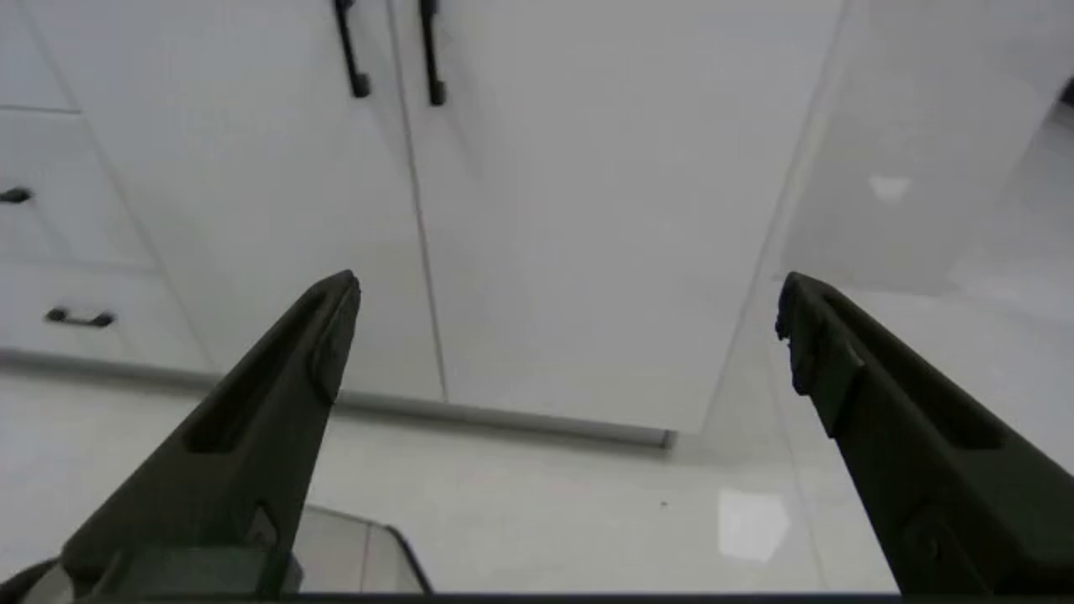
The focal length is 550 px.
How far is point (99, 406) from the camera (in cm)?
96.8
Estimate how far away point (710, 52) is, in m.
0.459
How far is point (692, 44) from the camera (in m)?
0.458
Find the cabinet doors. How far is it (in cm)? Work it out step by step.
Position in the image: (556, 185)
Endpoints: (425, 215), (772, 215)
Span in pixels = 772 - 425 = 347 px
Physical span ≈ 37.0 cm
Distance from the camera = focal length · physical span / span in pixels = 550 · 37.0 / 347 = 58.6 cm
